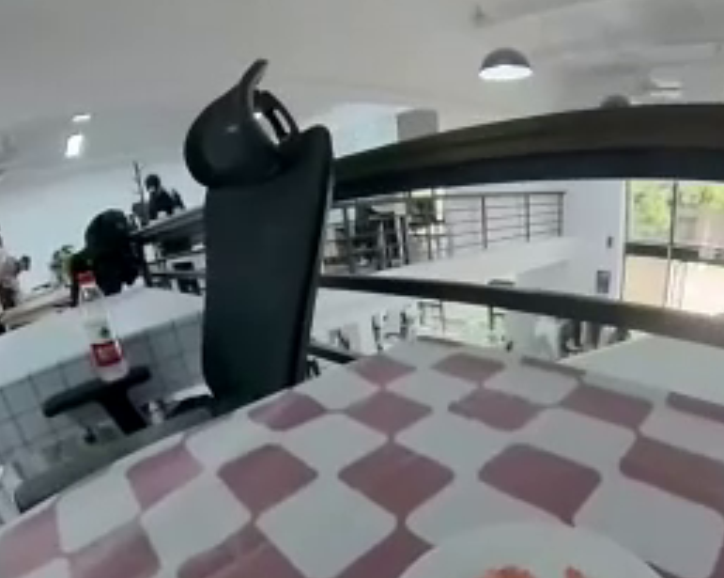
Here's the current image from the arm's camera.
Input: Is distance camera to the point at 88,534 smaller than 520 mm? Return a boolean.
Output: true
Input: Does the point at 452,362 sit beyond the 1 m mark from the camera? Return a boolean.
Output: false
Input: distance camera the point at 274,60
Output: Around 407.0 cm.
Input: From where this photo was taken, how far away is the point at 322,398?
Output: Somewhere near 45.0 cm.
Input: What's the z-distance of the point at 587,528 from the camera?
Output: The point at 587,528 sits about 20.0 cm away.
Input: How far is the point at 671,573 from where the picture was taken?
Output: The depth is 15.1 cm.
